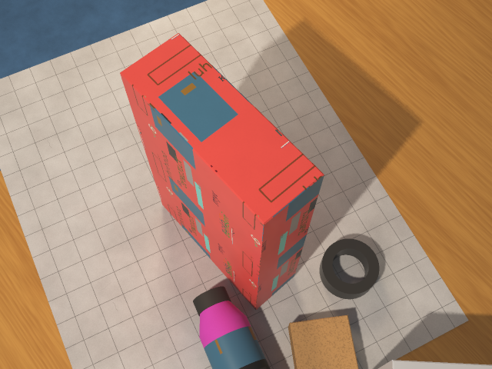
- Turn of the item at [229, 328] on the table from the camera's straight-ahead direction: 25 degrees
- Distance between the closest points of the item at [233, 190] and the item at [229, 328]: 1 cm
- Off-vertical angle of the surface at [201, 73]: 90 degrees
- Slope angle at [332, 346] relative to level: 0 degrees
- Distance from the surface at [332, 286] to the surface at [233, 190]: 22 cm
